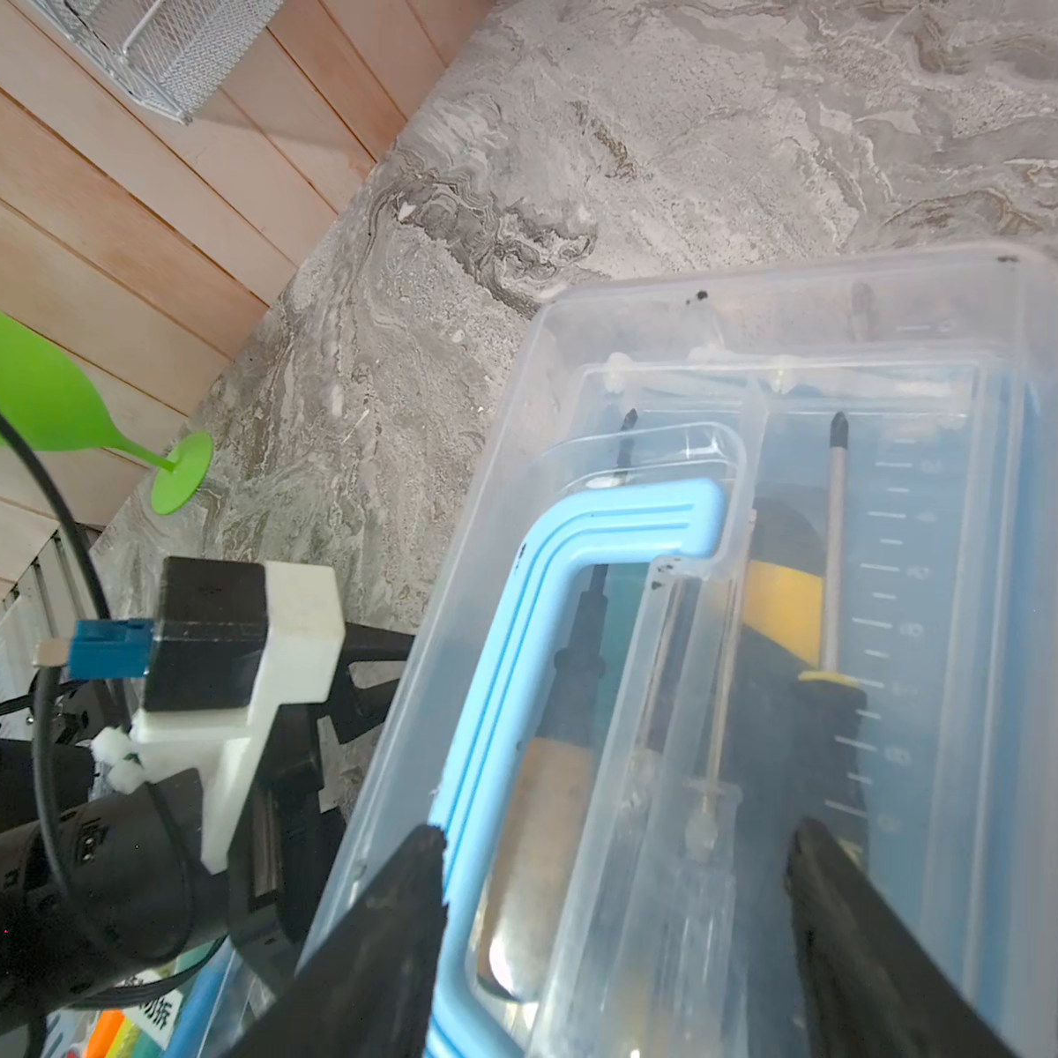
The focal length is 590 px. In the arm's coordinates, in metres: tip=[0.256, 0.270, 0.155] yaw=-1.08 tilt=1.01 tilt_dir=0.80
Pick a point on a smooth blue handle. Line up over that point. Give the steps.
Smooth blue handle: at (632, 523)
Going straight down, the gripper lands at: (785, 845)
Offset right in the picture ≈ -0.004 m
Offset up in the picture ≈ 0.068 m
Picture right, in the arm's axes = (cos(yaw), sin(yaw)) = (cos(-1.08), sin(-1.08)) = (0.471, -0.882)
Picture up, in the arm's axes = (-sin(yaw), cos(yaw)) = (0.882, 0.471)
Move = offset right × picture right + offset up × picture up = -0.004 × (0.471, -0.882) + 0.068 × (0.882, 0.471) = (0.058, 0.036) m
New position = tip + move = (0.256, 0.270) + (0.058, 0.036) = (0.314, 0.306) m
Distance to move = √(0.058² + 0.036²) = 0.068 m
Lined up before the move (within 0.02 m)? 0.068 ≥ 0.02, so no
